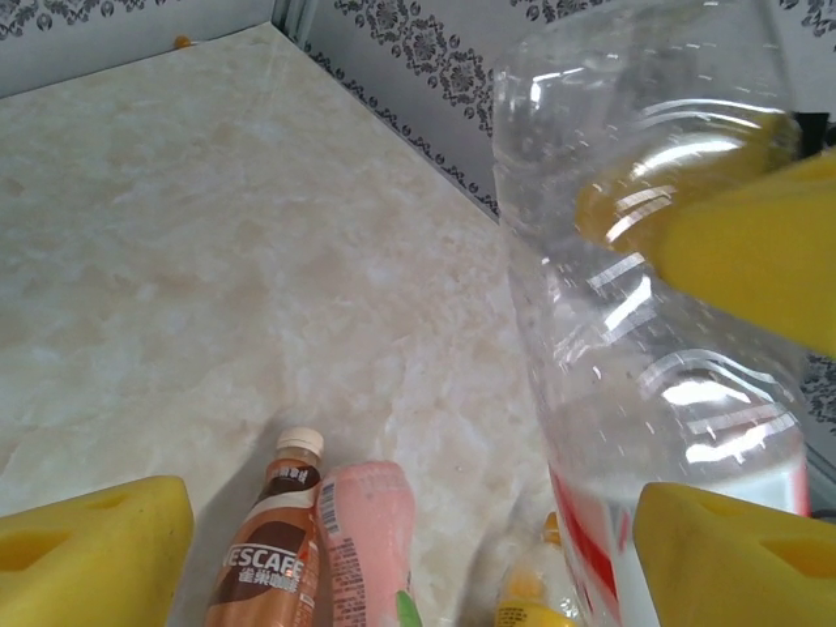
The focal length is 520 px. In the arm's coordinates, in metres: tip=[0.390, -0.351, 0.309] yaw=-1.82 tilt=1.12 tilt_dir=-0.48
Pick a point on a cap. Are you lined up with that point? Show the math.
Cap: at (306, 438)
Where the gripper would land if lowered straight down: (222, 616)
Offset right in the picture ≈ 0.036 m
Offset up in the picture ≈ 0.112 m
Picture right, in the arm's axes = (cos(yaw), sin(yaw)) = (cos(-1.82), sin(-1.82)) = (-0.247, -0.969)
Picture up, in the arm's axes = (-sin(yaw), cos(yaw)) = (0.969, -0.247)
Move = offset right × picture right + offset up × picture up = 0.036 × (-0.247, -0.969) + 0.112 × (0.969, -0.247) = (0.100, -0.063) m
Target = tip + move = (0.390, -0.351) + (0.100, -0.063) = (0.490, -0.414) m
Distance to move = √(0.100² + (-0.063)²) = 0.118 m
Lined up (within 0.02 m)? 0.118 ≥ 0.02, so no
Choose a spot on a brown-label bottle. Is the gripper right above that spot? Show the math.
Brown-label bottle: at (268, 580)
Where the gripper would land if lowered straight down: (222, 616)
Offset right in the picture ≈ 0.019 m
Offset up in the picture ≈ 0.017 m
Picture right, in the arm's axes = (cos(yaw), sin(yaw)) = (cos(-1.82), sin(-1.82)) = (-0.247, -0.969)
Picture up, in the arm's axes = (-sin(yaw), cos(yaw)) = (0.969, -0.247)
Move = offset right × picture right + offset up × picture up = 0.019 × (-0.247, -0.969) + 0.017 × (0.969, -0.247) = (0.012, -0.023) m
Target = tip + move = (0.390, -0.351) + (0.012, -0.023) = (0.402, -0.374) m
Distance to move = √(0.012² + (-0.023)²) = 0.026 m
Lined up (within 0.02 m)? 0.026 ≥ 0.02, so no
